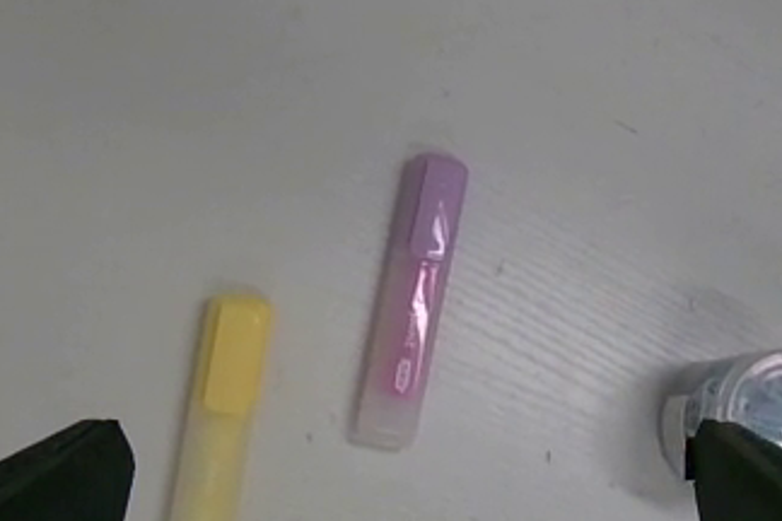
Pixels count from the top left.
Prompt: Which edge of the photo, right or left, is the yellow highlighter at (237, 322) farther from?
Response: Right.

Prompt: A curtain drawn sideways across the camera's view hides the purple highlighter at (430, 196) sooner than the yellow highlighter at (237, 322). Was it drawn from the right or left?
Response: Right.

